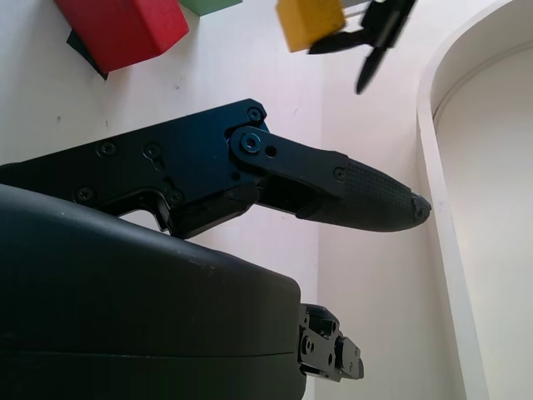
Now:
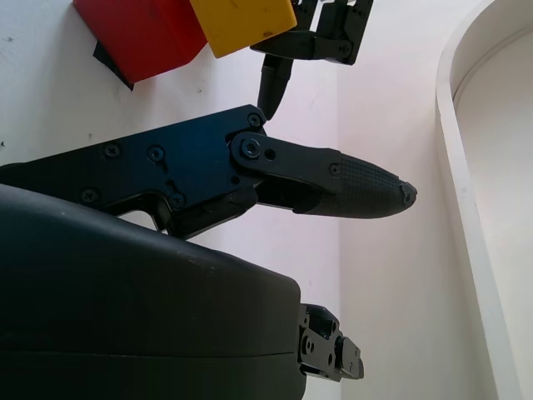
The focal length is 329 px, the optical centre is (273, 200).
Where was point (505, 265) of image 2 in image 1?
[478, 278]
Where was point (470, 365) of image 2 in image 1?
[443, 376]
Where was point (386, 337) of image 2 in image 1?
[361, 347]
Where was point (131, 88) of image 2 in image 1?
[104, 78]
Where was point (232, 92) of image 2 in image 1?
[213, 93]
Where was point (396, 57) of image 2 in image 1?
[381, 74]
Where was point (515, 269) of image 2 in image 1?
[488, 283]
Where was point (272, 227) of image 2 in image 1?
[248, 230]
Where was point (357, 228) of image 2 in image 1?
[337, 238]
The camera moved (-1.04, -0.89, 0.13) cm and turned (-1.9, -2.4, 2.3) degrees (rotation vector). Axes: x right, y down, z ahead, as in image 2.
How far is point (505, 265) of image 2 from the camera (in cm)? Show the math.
In image 1: (478, 278)
Lens distortion: small
With the camera's turn undone = (478, 278) rotated by (1.9, 2.4, -2.3) degrees = (499, 260)
Shift in x = 499 - 505 = -6 px, too small to triangulate
Depth ≈ 64.5 cm
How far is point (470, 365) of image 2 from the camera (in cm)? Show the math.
In image 1: (443, 376)
Lens distortion: small
With the camera's turn undone = (443, 376) rotated by (1.9, 2.4, -2.3) degrees = (465, 359)
Shift in y = 359 - 365 = -6 px, too small to triangulate
Depth ≈ 56.1 cm
